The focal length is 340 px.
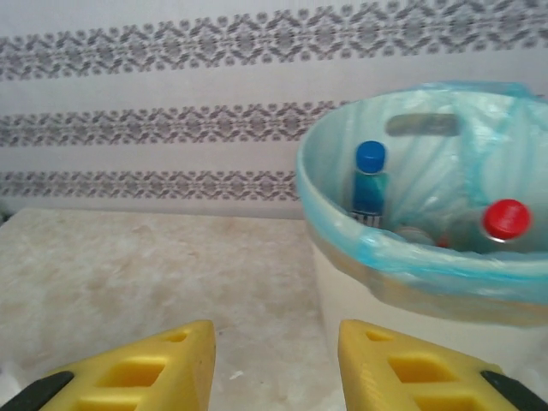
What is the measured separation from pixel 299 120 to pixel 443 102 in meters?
0.244

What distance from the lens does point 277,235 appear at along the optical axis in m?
0.656

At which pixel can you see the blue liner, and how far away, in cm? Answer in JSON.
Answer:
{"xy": [385, 257], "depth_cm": 21.8}

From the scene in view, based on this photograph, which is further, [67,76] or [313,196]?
[67,76]

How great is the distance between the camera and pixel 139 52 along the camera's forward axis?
0.541m

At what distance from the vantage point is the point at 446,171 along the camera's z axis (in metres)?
0.416

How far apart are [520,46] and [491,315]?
1.372ft

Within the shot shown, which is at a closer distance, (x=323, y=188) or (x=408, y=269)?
(x=408, y=269)

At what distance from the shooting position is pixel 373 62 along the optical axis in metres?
0.491

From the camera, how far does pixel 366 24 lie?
1.517 feet

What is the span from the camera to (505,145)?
1.180ft

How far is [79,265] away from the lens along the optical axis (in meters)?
0.650

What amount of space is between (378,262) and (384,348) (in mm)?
157

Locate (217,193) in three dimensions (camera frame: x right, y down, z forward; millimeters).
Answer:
(-118, -31, 700)

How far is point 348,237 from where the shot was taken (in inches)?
9.24

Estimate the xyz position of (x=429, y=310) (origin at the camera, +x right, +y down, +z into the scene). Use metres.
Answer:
(0.105, 0.069, 0.227)

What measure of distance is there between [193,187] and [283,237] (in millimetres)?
216
